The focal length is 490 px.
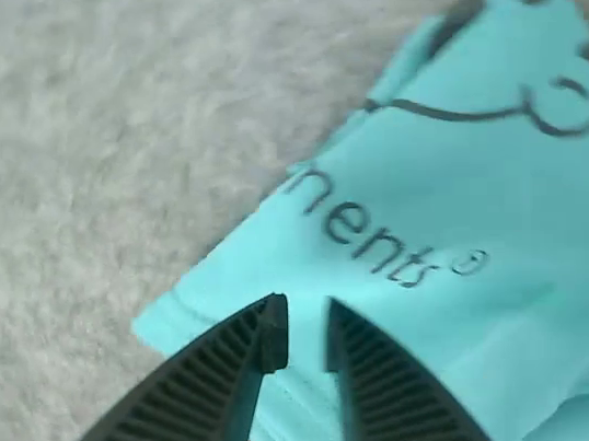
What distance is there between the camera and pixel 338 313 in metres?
0.124

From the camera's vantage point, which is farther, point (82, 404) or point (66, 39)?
point (82, 404)

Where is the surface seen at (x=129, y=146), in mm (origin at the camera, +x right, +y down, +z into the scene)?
(-57, -26, 176)

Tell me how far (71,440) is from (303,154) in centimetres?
14.7

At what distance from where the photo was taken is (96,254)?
0.605ft

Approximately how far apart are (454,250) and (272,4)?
3.94 inches

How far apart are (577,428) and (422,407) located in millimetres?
113

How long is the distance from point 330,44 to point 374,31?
1.5 cm

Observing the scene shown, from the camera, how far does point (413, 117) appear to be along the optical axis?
0.159 meters

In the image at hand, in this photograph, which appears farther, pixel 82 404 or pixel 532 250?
pixel 82 404

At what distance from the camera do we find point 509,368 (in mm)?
158

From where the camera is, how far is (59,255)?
0.609 feet

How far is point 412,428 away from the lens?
85mm

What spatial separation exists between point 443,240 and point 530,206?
3.0 centimetres

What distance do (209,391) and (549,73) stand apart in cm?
13.8

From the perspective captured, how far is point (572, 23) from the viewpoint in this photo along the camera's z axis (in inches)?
5.95

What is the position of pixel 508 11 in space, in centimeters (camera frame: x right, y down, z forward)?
(6.7, -6.5, 15.3)

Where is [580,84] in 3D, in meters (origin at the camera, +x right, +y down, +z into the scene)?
(0.091, -0.043, 0.153)

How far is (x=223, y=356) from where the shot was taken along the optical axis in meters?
0.106

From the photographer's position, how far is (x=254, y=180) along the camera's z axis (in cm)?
17.4

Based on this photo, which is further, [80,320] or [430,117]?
[80,320]
